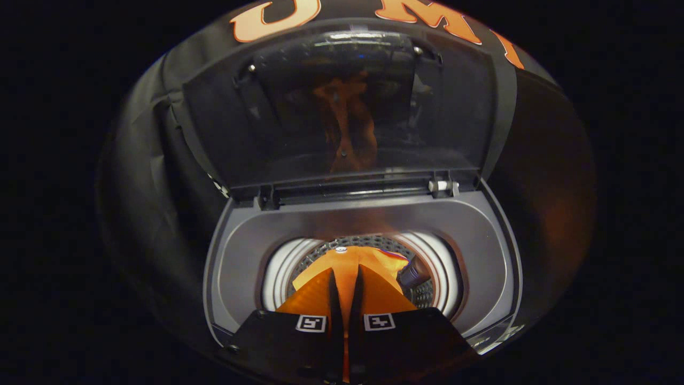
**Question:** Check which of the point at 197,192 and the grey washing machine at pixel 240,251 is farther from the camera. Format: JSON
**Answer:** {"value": "point at 197,192"}

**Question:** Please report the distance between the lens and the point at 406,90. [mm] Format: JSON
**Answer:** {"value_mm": 146}

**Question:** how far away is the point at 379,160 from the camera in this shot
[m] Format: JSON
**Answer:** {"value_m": 0.228}

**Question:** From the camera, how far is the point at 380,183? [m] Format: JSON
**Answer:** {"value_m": 0.254}

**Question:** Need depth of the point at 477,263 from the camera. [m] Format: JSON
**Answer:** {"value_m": 0.194}

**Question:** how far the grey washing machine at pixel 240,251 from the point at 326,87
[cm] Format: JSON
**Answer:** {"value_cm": 29.6}

